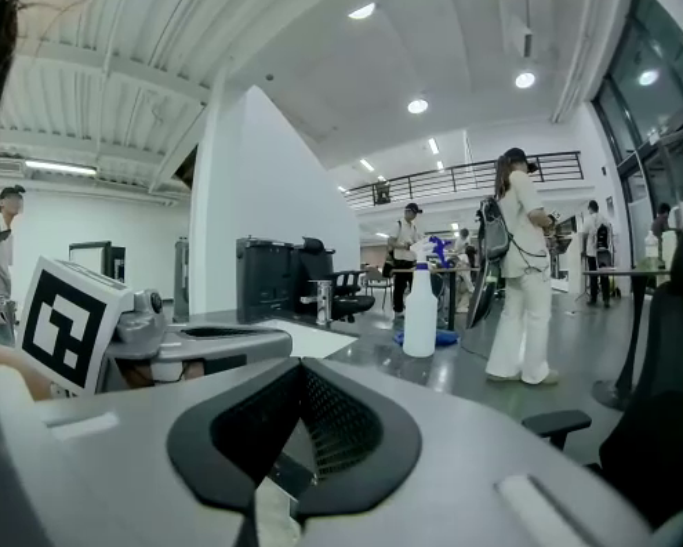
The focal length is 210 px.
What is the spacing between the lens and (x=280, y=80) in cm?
391.4

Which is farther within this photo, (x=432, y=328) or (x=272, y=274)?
(x=272, y=274)

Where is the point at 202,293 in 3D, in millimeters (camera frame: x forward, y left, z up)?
(1148, 885, -138)

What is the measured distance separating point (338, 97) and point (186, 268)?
588.5 centimetres

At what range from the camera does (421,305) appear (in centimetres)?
49.1

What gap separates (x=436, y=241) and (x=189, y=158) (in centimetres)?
335.8

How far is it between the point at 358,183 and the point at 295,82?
16.974ft

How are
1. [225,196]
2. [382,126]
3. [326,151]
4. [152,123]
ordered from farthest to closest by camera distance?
[326,151], [382,126], [152,123], [225,196]

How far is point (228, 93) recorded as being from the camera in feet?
3.819

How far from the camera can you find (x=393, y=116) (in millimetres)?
5685

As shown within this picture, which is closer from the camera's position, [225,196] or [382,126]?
[225,196]

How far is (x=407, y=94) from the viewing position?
181.87 inches

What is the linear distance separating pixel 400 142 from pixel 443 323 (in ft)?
20.142

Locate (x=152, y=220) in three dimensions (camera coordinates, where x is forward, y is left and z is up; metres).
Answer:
(3.166, 3.866, 1.091)

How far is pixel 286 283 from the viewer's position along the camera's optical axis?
1.905 metres

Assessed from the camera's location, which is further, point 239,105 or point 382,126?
point 382,126

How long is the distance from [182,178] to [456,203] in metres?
6.294

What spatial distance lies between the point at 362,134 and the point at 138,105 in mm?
6787

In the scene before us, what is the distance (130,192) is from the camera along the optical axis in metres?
2.683

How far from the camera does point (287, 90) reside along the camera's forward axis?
14.054ft

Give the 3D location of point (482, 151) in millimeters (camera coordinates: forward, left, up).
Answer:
(5085, -4212, 3441)

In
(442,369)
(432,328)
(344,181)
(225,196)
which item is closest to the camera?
(442,369)

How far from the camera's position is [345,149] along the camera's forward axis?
7162 mm
